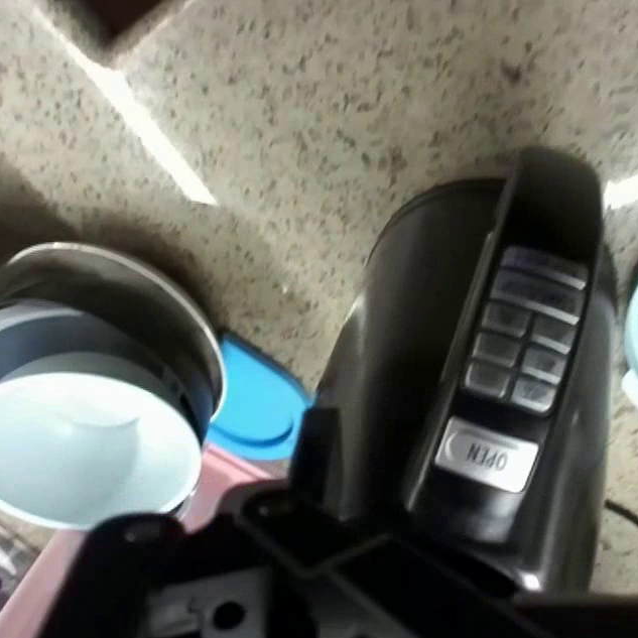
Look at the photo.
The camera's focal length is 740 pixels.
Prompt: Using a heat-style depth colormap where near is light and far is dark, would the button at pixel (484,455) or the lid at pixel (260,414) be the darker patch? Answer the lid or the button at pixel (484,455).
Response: The lid.

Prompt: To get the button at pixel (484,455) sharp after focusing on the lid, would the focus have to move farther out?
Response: No.

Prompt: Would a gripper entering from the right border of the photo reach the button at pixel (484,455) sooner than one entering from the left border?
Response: Yes.

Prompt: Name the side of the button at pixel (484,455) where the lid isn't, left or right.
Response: Right.

